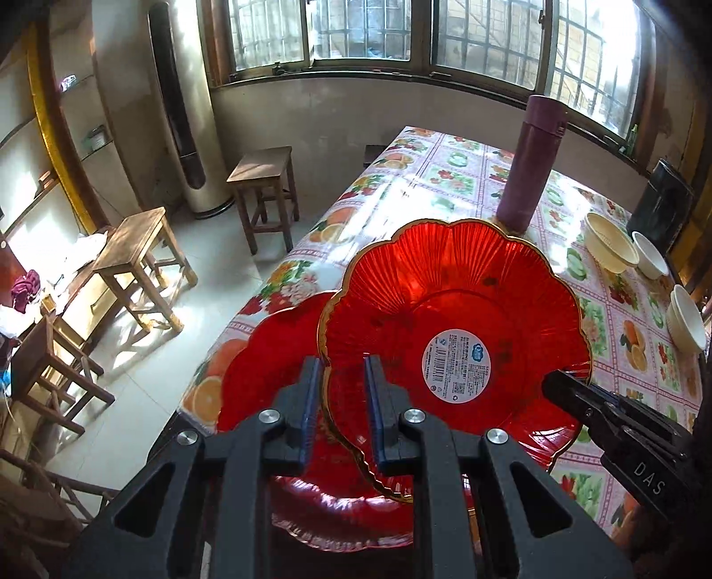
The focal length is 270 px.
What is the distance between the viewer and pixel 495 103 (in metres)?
0.884

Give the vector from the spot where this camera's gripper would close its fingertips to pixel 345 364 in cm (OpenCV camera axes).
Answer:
(0.2, -0.3, -1.4)

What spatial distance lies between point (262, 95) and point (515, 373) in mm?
1817

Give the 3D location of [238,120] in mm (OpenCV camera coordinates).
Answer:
(-700, -1157, 1499)

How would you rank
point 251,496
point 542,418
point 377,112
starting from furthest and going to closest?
point 377,112 > point 542,418 > point 251,496

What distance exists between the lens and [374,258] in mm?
132

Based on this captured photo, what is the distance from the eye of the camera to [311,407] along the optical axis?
8.2cm

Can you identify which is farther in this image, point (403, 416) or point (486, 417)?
point (486, 417)

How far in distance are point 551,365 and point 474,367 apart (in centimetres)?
5.0

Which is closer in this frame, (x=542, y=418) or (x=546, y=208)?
(x=542, y=418)

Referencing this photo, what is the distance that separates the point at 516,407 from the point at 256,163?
1366 mm

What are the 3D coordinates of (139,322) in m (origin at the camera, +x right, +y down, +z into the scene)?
(-0.987, 0.147, 1.065)

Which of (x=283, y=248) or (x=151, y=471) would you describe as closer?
(x=151, y=471)

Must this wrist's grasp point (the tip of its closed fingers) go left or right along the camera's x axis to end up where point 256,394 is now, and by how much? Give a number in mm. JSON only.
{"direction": "left", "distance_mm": 62}

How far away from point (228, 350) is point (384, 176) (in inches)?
14.86

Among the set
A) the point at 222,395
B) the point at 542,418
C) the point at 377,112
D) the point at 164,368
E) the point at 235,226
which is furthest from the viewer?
the point at 235,226

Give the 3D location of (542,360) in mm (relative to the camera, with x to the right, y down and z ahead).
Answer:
(115, 39, 124)

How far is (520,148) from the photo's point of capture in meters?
0.288

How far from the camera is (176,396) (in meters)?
0.937

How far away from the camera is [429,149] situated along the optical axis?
0.544 meters

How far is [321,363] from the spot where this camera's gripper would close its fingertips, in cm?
2.8

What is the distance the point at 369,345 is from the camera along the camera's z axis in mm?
128

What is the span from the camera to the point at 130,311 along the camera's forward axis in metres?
1.007

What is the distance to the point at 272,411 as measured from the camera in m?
0.076

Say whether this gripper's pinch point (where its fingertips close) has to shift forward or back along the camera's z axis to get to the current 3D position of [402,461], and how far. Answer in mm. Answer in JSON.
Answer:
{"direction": "back", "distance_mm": 70}

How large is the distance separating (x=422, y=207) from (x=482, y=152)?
35.6cm

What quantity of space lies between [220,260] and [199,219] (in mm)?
537
